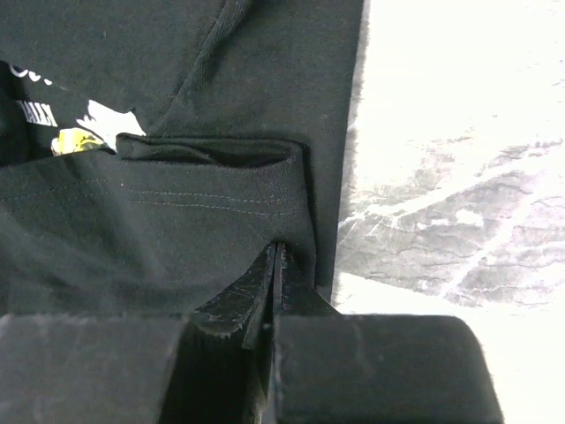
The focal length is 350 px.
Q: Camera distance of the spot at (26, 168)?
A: 15.8 cm
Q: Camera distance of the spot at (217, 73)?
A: 11.7 cm
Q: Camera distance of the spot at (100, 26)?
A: 11.9 cm
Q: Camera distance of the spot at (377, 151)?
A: 11.6 cm
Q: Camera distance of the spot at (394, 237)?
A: 13.0 cm
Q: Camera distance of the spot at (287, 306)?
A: 8.2 cm
